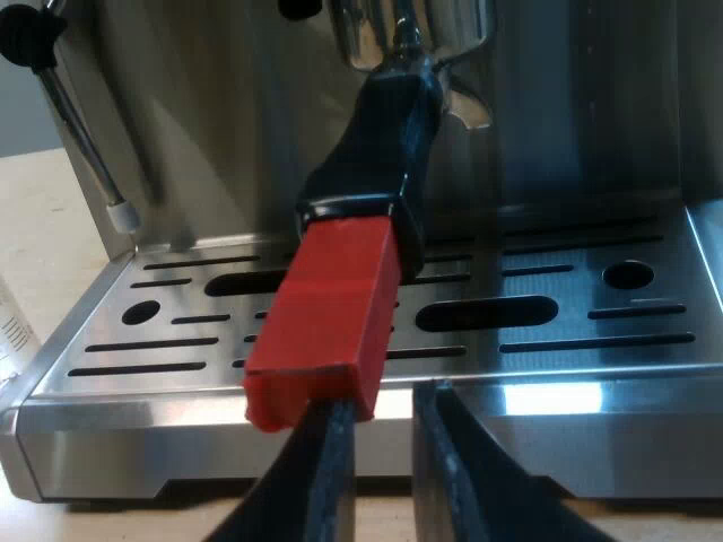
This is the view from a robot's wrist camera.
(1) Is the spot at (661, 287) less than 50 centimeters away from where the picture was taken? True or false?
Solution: true
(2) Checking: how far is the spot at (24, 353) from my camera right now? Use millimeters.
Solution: approximately 375 millimeters
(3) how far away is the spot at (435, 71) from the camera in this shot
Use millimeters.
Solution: approximately 229 millimeters
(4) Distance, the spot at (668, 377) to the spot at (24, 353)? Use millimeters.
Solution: approximately 320 millimeters
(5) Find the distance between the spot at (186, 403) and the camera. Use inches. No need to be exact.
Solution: approximately 11 inches
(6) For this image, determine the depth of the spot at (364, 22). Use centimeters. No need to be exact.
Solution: approximately 23 centimeters
